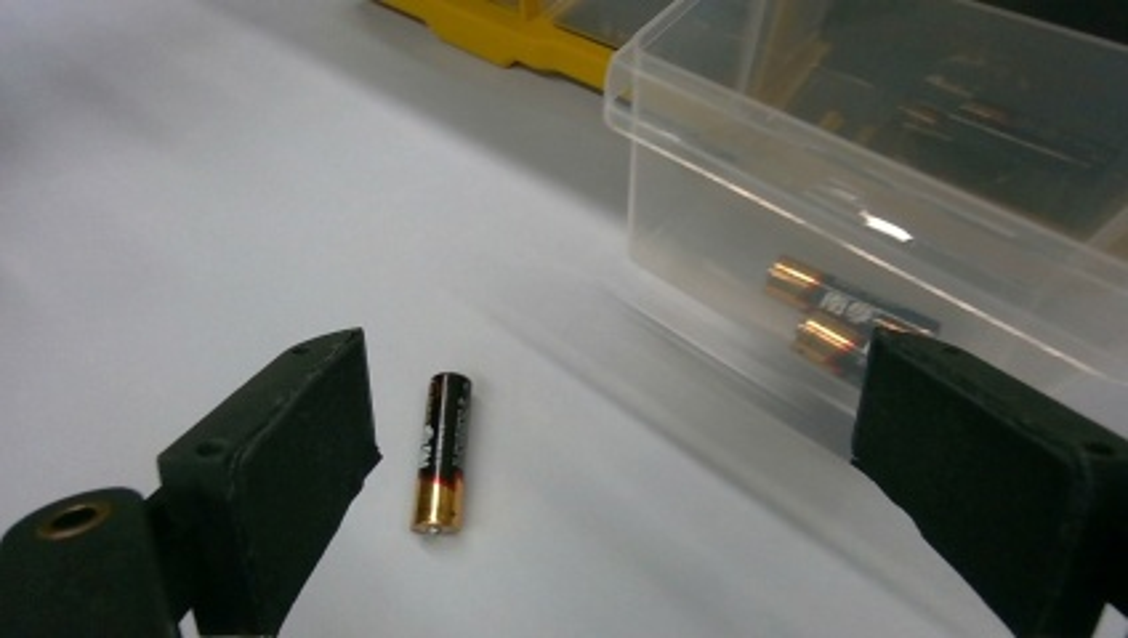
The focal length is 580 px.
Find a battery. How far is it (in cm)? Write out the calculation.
Position in the image: (437, 519)
Edges: (436, 534), (447, 372)
Size in pixels = √((447 − 436)² + (534 − 372)²) = 162 px
Physical size ≈ 5.1 cm
Distance = focal length × physical size ÷ size in pixels = 580 × 5.1 ÷ 162 = 18.3 cm
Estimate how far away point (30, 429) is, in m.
0.198
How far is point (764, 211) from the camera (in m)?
0.147
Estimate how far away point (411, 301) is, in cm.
22.1
